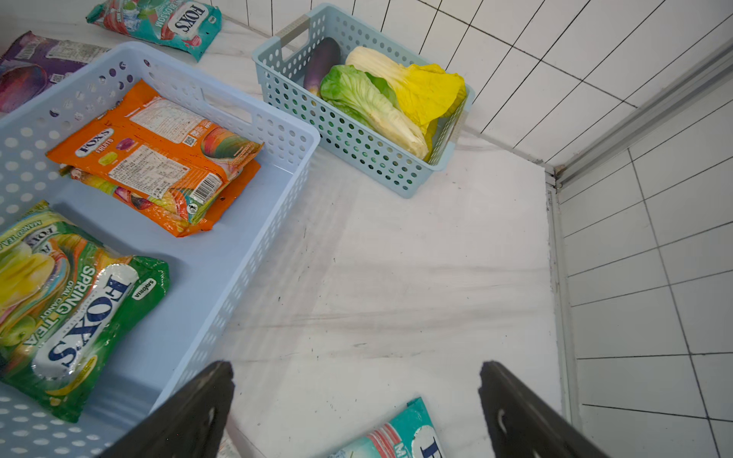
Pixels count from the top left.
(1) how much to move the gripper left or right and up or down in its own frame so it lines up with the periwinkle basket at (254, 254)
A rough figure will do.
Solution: 10 cm left, 4 cm down
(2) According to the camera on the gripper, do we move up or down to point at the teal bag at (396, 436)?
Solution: down
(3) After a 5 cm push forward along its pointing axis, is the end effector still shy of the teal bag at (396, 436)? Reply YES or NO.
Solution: YES
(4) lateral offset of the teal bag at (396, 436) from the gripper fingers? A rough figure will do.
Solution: 4 cm right
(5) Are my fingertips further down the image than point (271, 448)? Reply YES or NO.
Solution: NO
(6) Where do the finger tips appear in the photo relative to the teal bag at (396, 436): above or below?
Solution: above
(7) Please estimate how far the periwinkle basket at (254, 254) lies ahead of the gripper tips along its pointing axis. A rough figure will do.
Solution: about 14 cm
